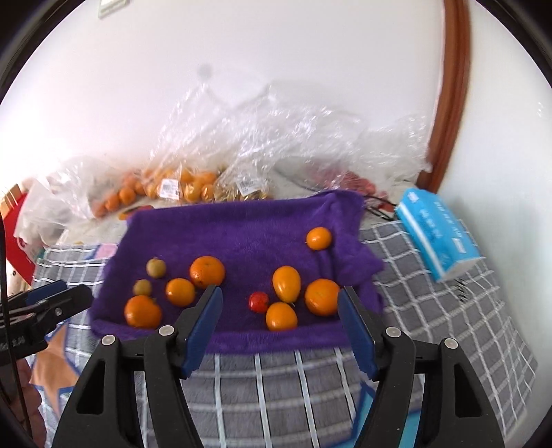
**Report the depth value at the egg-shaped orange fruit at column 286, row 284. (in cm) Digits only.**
22.8

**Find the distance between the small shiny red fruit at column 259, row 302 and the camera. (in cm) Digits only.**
21.7

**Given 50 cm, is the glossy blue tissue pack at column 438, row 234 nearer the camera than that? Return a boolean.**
True

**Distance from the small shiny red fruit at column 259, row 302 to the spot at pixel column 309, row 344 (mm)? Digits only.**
69

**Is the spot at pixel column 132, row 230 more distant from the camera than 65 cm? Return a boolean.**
False

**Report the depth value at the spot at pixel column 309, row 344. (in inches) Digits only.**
7.5

